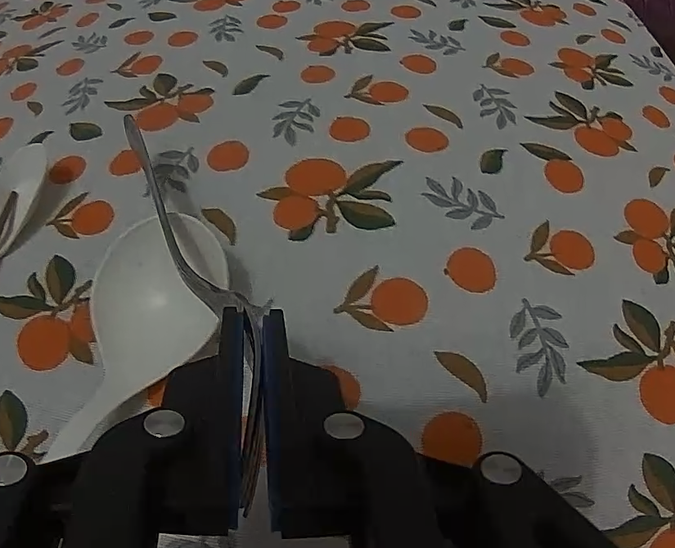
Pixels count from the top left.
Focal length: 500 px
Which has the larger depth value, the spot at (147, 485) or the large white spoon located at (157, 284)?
The large white spoon located at (157, 284)
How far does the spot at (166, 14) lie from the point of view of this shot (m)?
0.323 metres
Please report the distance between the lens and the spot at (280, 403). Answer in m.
0.091 metres
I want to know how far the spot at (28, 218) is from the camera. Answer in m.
0.207 metres
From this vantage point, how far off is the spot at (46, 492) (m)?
0.065 metres
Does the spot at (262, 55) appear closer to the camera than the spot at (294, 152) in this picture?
No
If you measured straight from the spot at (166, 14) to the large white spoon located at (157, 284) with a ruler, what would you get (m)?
0.252 metres
